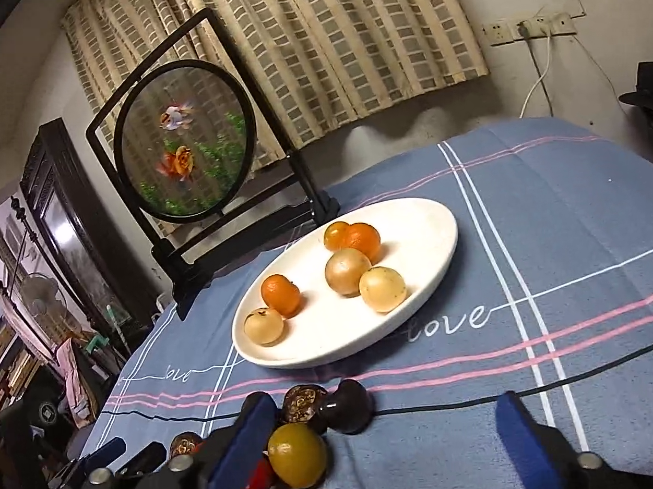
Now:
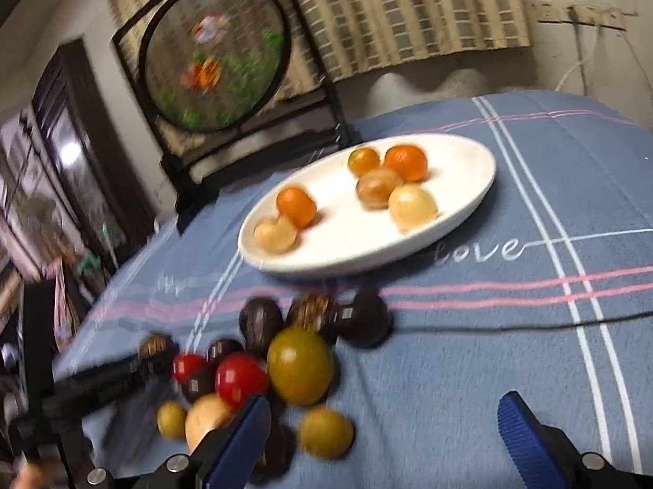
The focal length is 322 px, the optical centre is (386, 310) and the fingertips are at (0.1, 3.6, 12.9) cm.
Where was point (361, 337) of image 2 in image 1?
[347, 424]
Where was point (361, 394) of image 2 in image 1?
[352, 475]
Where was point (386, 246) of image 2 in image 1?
[362, 333]
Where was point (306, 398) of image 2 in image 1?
[305, 482]
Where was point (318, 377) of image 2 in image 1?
[313, 463]
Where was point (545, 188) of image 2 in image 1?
[508, 242]
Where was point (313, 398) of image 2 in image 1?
[311, 482]
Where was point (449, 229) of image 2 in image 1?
[419, 305]
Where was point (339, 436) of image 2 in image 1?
out of view
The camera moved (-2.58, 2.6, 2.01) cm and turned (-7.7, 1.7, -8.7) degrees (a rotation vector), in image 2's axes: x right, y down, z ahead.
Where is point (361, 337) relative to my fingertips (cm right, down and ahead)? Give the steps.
Match in image 1: (347, 424)
Lens distortion: too large to triangulate
Depth by eye ~ 18.3 cm
Right of the camera = (x - centre x) * depth / focal length = (361 - 386) * 18.3 / 322 = -1.4 cm
Down from the camera = (y - centre y) * depth / focal length = (337 - 310) * 18.3 / 322 = 1.5 cm
From the fingertips = (right, down, depth) - fingertips = (-1.4, 1.5, 18.3) - (0.1, 3.6, 12.9) = (-1.5, -2.1, 5.4) cm
Would closing now pinch that exact spot? no
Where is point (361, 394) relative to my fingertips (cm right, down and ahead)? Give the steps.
Match in image 1: (352, 475)
Lens distortion: too large to triangulate
Depth by eye ~ 16.8 cm
Right of the camera = (x - centre x) * depth / focal length = (361 - 386) * 16.8 / 322 = -1.3 cm
Down from the camera = (y - centre y) * depth / focal length = (394 - 310) * 16.8 / 322 = 4.4 cm
From the fingertips = (right, down, depth) - fingertips = (-1.3, 4.4, 16.8) - (0.1, 3.6, 12.9) = (-1.4, 0.8, 3.9) cm
Would closing now pinch that exact spot? no
